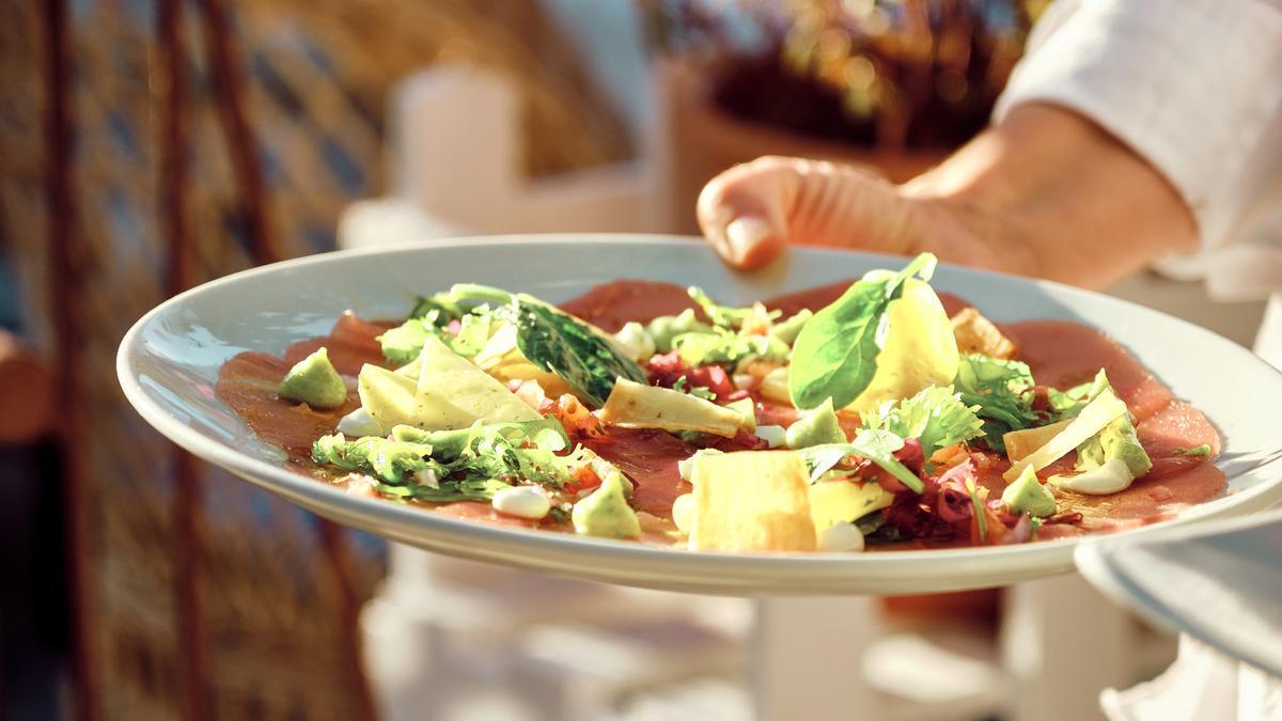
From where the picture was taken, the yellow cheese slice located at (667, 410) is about 0.560 m away.
